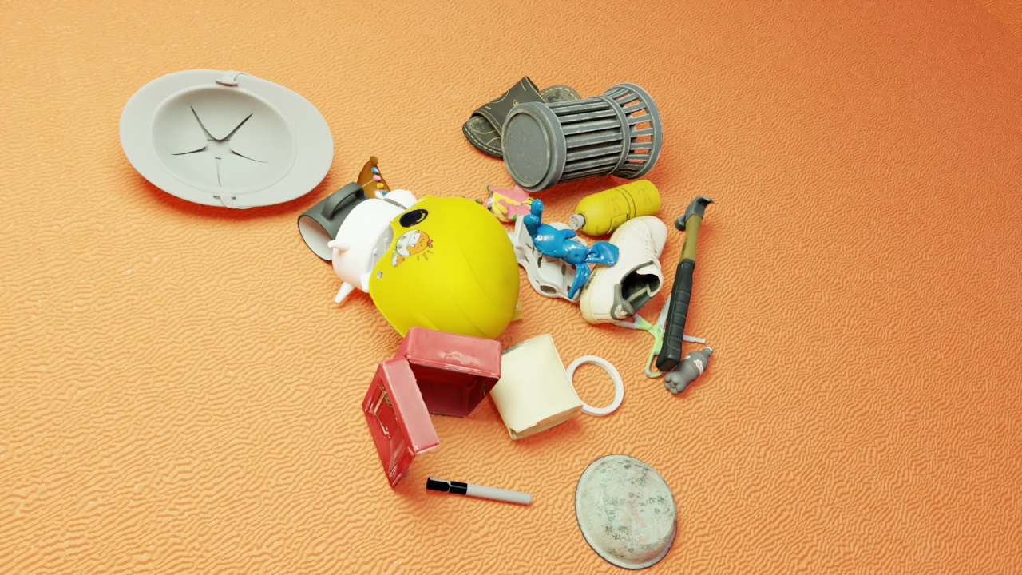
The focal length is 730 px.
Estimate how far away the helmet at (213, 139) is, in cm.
103.4
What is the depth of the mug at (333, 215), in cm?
103.2
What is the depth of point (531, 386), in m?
0.98
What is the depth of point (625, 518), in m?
0.98
